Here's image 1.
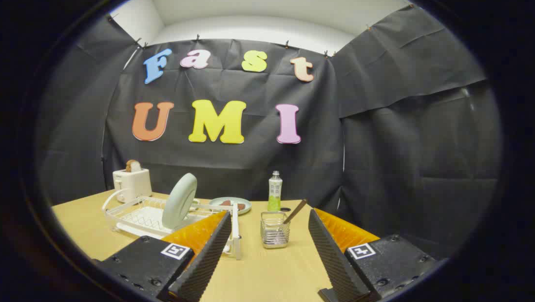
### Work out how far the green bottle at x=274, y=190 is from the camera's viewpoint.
67.8 centimeters.

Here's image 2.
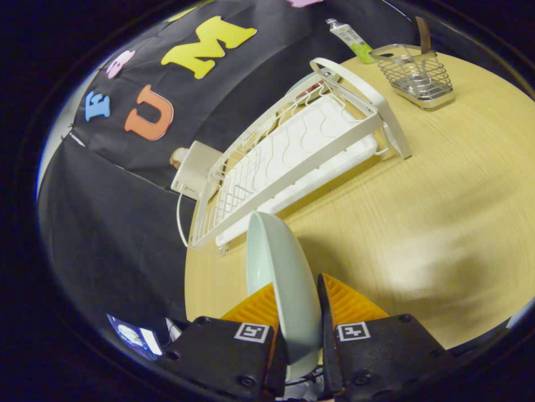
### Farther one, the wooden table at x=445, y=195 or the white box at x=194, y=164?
The white box.

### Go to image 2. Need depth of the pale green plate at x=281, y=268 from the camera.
9.3 centimeters.

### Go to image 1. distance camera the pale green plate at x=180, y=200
32.7 centimeters.

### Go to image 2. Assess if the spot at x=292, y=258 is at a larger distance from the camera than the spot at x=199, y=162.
No.

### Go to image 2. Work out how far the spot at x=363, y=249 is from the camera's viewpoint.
15.0 centimeters.

